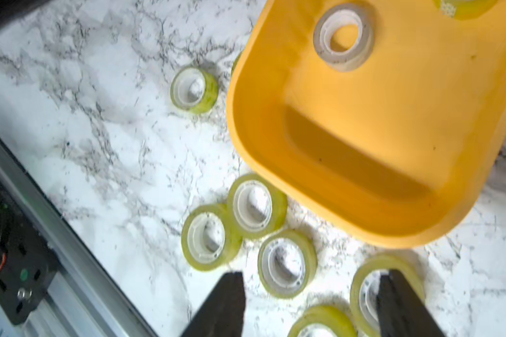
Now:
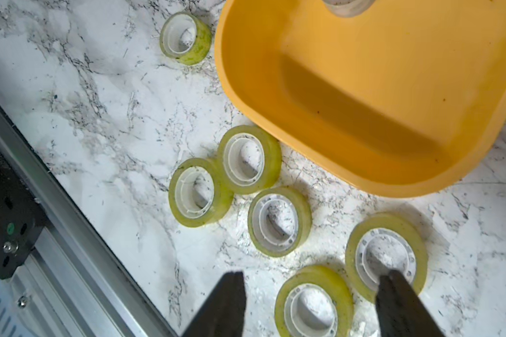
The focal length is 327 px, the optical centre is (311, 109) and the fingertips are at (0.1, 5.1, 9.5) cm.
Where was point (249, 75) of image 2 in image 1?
[256, 125]
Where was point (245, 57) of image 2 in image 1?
[253, 108]
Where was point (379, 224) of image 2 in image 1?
[380, 266]
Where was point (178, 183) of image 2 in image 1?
[190, 229]
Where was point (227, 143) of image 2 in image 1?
[237, 189]
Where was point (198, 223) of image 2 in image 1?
[210, 267]
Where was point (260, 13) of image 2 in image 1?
[266, 68]
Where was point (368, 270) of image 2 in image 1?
[371, 309]
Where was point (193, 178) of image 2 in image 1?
[204, 223]
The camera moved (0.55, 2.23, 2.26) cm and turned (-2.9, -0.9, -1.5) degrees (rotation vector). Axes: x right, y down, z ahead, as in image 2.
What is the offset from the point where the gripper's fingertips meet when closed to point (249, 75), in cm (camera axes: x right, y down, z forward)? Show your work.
Match in image 1: (256, 125)
Lens distortion: small, but non-square pixels can throw off triangulation
Depth ≈ 21.9 cm
Right of the camera ≈ -4.2 cm
Down from the camera ≈ -2.1 cm
Offset = (right, down, depth) - fingertips = (-4.2, -2.1, 21.9) - (0.1, 5.1, 9.5) = (-4.3, -7.2, 12.4) cm
If I closed now, would that point be between the fingertips? no
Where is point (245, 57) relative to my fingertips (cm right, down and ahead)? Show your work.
Match in image 1: (253, 108)
Lens distortion: small, but non-square pixels can throw off triangulation
Depth ≈ 21.9 cm
Right of the camera ≈ -4.4 cm
Down from the camera ≈ -3.3 cm
Offset = (right, down, depth) - fingertips = (-4.4, -3.3, 21.9) - (0.1, 5.1, 9.5) = (-4.5, -8.4, 12.4) cm
If I closed now, would that point be between the fingertips? no
